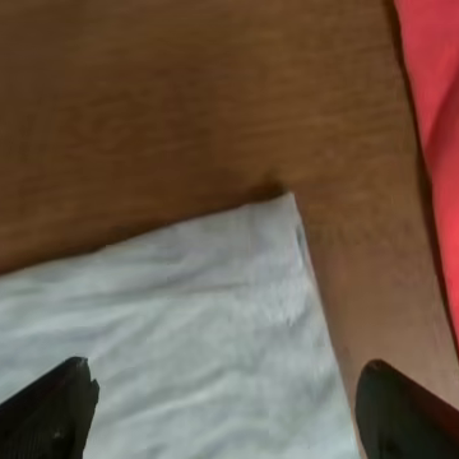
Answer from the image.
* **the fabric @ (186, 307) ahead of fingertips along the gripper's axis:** 0.068 meters
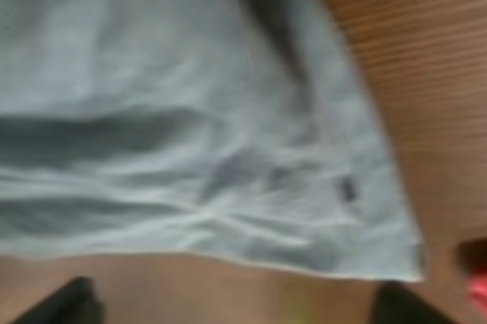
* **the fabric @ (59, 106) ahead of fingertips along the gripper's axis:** 0.073 meters
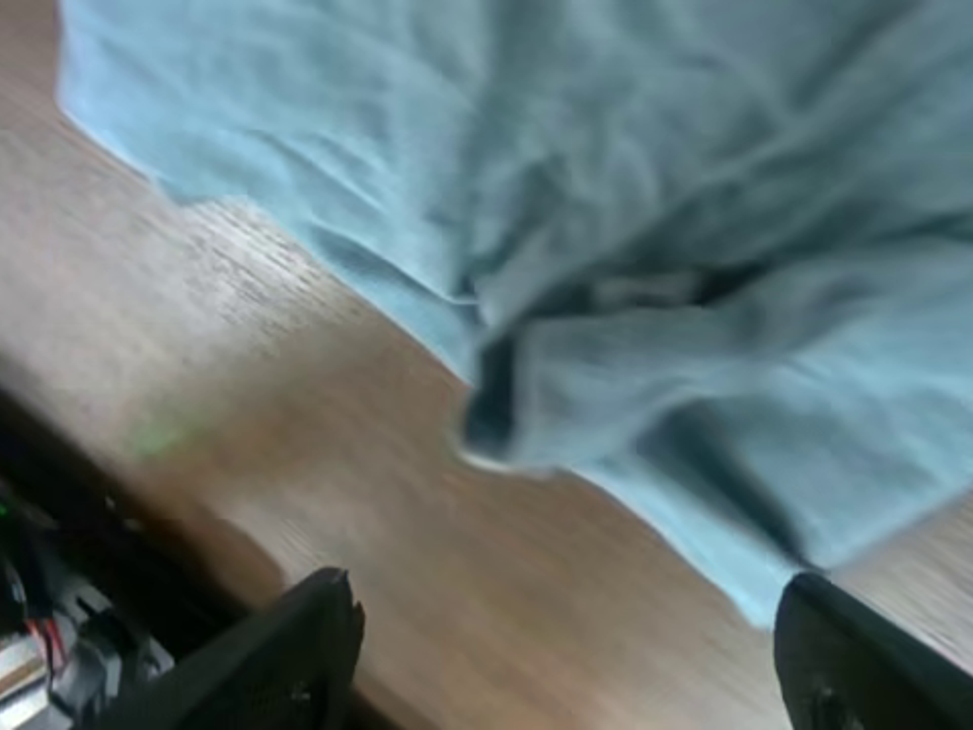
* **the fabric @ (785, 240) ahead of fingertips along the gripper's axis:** 0.063 meters
